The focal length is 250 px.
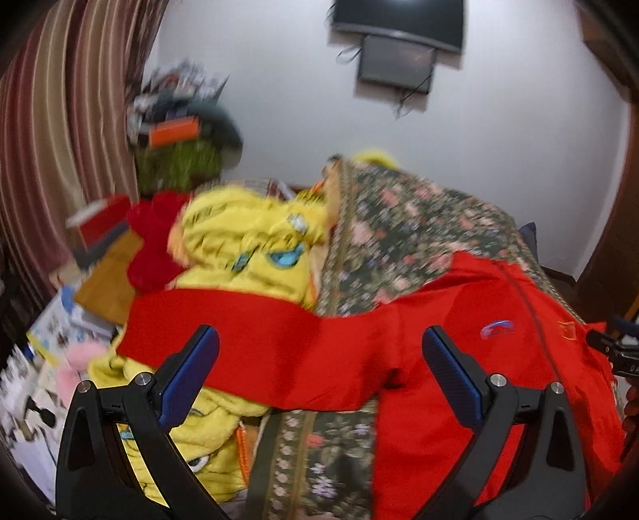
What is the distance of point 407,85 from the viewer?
97.6cm

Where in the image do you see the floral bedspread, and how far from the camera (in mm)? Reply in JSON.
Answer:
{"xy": [403, 236], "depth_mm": 546}

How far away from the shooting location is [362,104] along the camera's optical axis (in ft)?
3.802

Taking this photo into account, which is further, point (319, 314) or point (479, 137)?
point (479, 137)

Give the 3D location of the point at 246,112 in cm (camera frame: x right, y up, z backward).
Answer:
(-46.1, 90.5, -128.9)

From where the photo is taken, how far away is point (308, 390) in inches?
10.14

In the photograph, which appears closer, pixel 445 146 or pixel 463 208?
pixel 463 208

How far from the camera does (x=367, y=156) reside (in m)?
1.327

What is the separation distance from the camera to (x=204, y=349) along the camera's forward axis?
0.094 m

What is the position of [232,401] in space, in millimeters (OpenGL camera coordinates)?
(-95, -156, -220)

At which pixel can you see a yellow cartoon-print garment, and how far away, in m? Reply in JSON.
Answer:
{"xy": [248, 248], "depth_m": 0.373}

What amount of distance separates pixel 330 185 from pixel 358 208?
0.088 m

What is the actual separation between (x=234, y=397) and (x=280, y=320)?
0.393 ft

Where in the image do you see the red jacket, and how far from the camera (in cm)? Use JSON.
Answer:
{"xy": [498, 357], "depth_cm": 24.9}

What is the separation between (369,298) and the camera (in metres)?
0.450

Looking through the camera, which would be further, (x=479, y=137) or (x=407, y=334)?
(x=479, y=137)

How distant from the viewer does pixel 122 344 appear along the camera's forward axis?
23.7cm

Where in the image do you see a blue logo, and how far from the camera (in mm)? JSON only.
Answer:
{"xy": [497, 327], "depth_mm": 289}

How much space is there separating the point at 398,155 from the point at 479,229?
885 mm

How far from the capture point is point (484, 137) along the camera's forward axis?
1.069m

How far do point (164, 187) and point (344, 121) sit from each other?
43.06 inches
